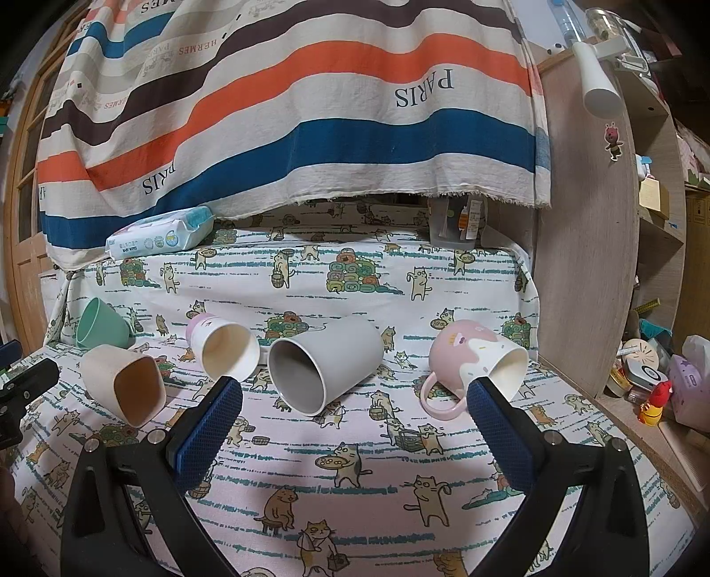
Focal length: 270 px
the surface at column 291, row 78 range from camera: 12 inches
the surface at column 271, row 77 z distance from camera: 12 inches
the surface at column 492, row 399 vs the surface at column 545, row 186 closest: the surface at column 492, row 399
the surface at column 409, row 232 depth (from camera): 19 inches
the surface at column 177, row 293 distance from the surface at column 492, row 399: 18 inches
